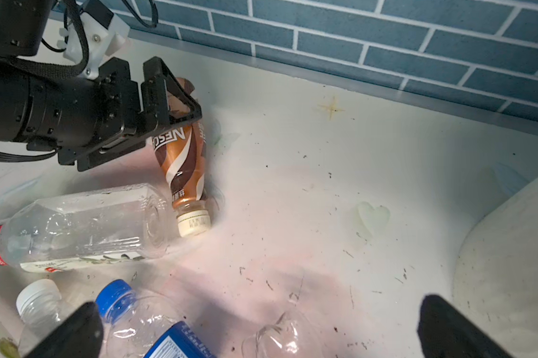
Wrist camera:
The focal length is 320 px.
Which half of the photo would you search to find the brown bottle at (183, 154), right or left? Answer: left
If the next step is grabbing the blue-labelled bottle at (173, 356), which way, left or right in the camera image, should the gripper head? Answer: left
